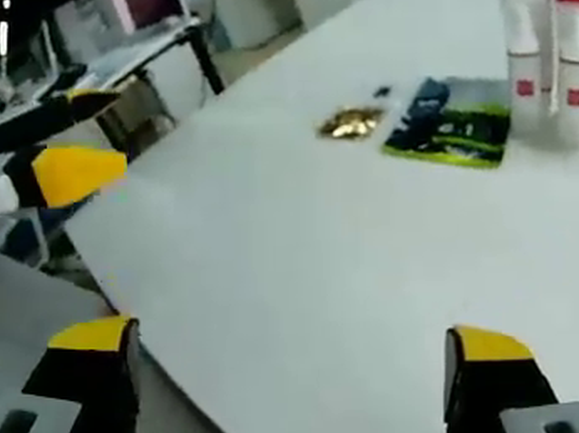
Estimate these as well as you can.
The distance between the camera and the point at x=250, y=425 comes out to 7 inches.
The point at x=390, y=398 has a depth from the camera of 7 inches.
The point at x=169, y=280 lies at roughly 12 inches from the camera.
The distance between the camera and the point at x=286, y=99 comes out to 19 inches.
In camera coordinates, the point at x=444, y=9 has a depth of 22 inches.
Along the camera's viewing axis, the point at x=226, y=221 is 13 inches out.
